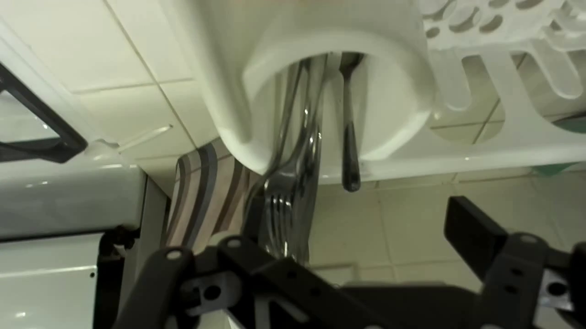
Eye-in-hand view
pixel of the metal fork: x=279, y=214
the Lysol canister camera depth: Not in view
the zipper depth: Not found
